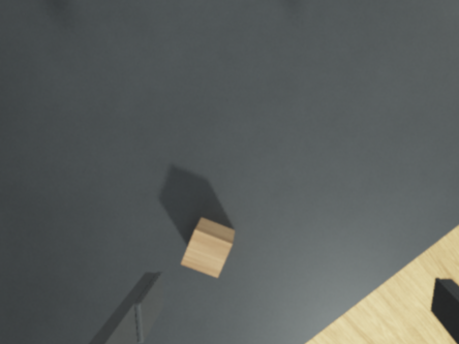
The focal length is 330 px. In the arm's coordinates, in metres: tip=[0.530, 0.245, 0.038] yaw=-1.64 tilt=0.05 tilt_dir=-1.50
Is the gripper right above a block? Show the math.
Block: at (209, 247)
Spot straight below the gripper: (282, 225)
Gap right in the picture ≈ -0.038 m
Gap up in the picture ≈ -0.005 m
Picture right, in the arm's axes = (cos(yaw), sin(yaw)) = (cos(-1.64), sin(-1.64)) = (-0.069, -0.998)
Picture up, in the arm's axes = (-sin(yaw), cos(yaw)) = (0.998, -0.069)
Move = gap right × picture right + gap up × picture up = -0.038 × (-0.069, -0.998) + (-0.005) × (0.998, -0.069) = (-0.002, 0.038) m
Goal = tip + move = (0.530, 0.245) + (-0.002, 0.038) = (0.528, 0.283) m
Length of the move = √((-0.002)² + 0.038²) = 0.038 m
Lined up (within 0.02 m)? 0.038 ≥ 0.02, so no
